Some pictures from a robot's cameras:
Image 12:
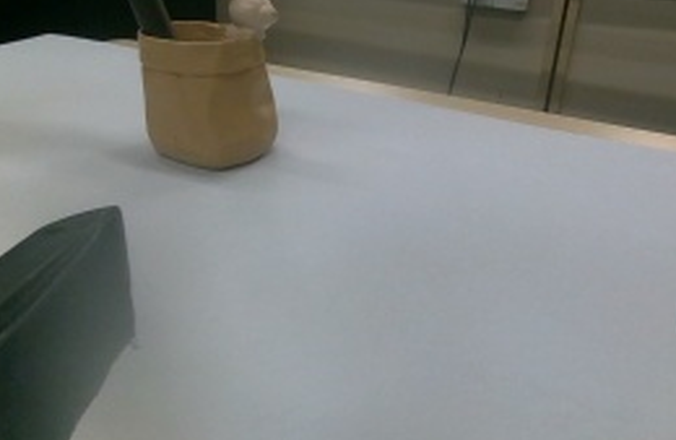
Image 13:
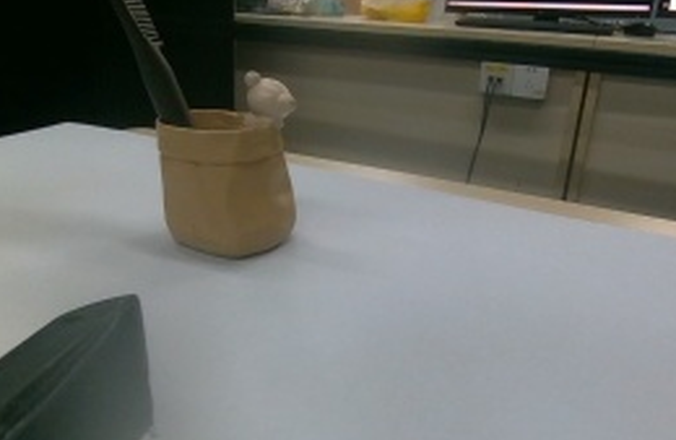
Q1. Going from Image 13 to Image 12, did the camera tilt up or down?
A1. down

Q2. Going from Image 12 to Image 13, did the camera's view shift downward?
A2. no

